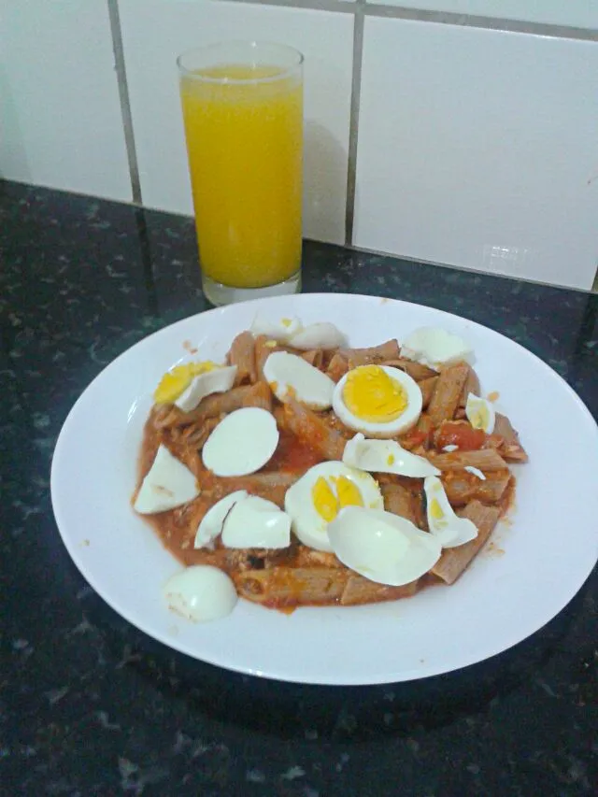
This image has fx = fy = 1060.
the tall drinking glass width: 6.1 centimeters.
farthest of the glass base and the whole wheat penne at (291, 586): The glass base.
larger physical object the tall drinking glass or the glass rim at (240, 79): The tall drinking glass.
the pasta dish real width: 18.7 centimeters.
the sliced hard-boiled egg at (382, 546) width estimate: 3.0 centimeters.
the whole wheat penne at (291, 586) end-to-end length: 4.6 centimeters.
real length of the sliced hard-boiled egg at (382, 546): 4.9 centimeters.
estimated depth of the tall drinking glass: 57.5 centimeters.
